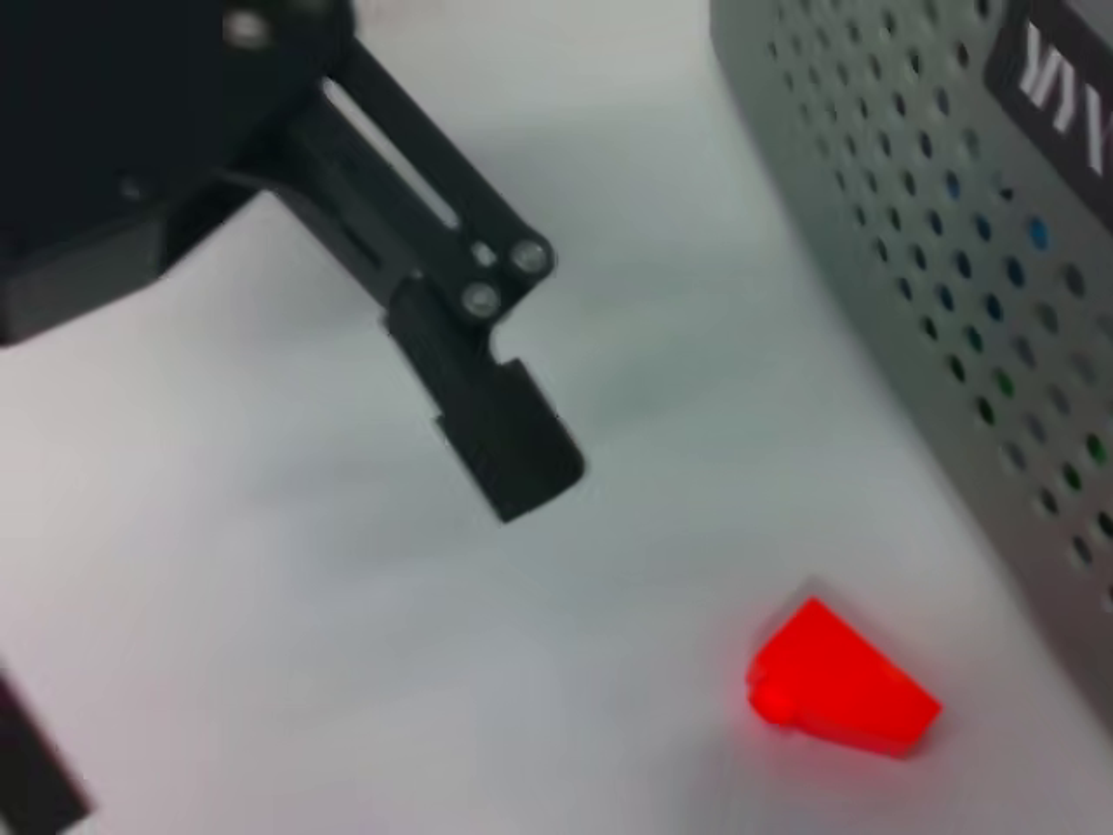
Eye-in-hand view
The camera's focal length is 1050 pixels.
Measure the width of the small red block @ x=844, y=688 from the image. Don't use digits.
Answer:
two centimetres
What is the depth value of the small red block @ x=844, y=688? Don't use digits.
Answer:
twenty centimetres
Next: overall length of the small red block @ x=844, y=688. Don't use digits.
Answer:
three centimetres
